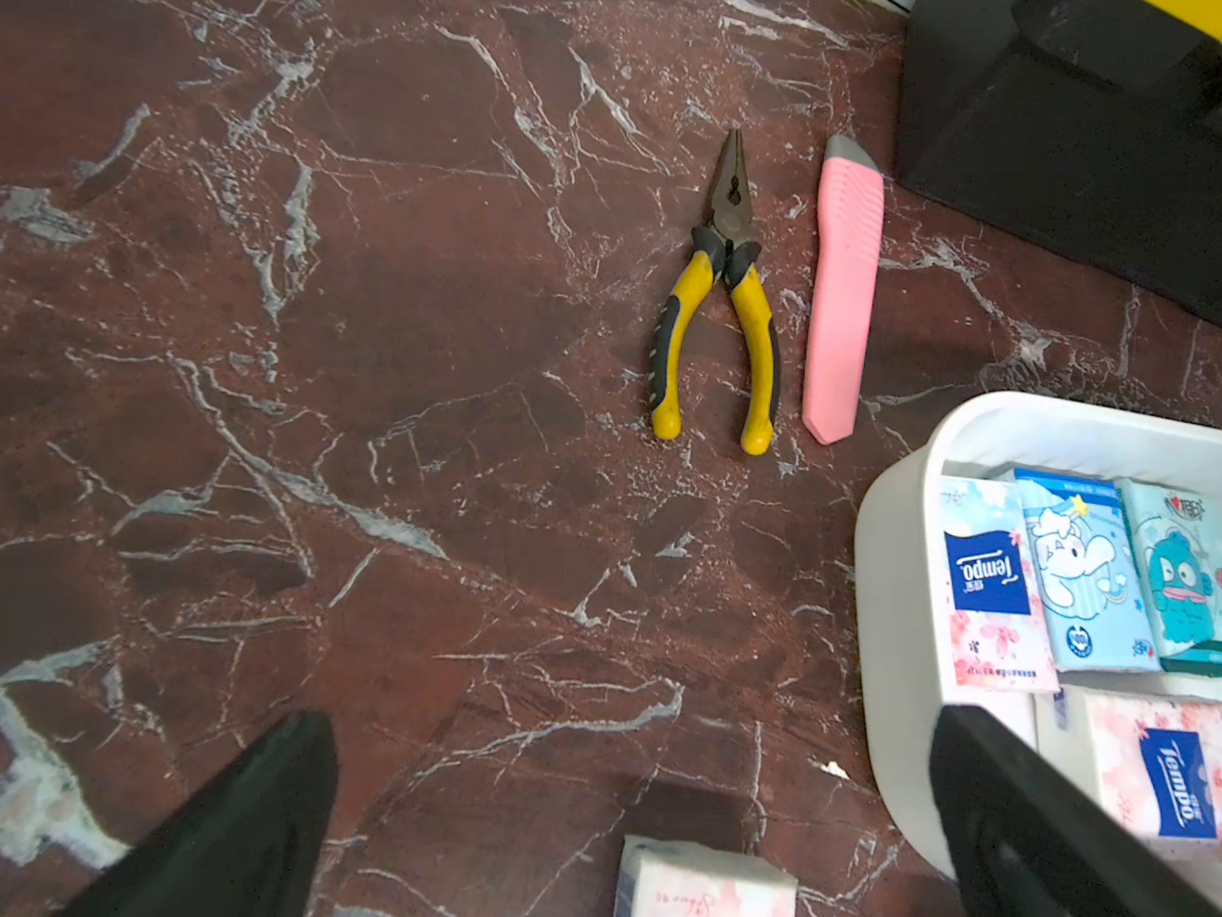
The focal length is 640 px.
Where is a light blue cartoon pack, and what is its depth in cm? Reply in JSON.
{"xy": [1096, 610], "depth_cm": 25.2}
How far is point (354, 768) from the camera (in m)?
0.20
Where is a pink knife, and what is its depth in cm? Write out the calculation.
Pixel: (850, 194)
Endpoints: (832, 441), (855, 142)
Size in pixels = sqrt((855 - 832)**2 + (441 - 142)**2) = 300 px
Real size ~ 15.3 cm
Distance = focal length * real size / size in pixels = 640 * 15.3 / 300 = 32.6 cm
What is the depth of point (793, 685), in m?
0.24
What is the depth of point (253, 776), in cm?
7.7
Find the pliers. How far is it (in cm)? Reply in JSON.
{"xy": [724, 241], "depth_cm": 29.5}
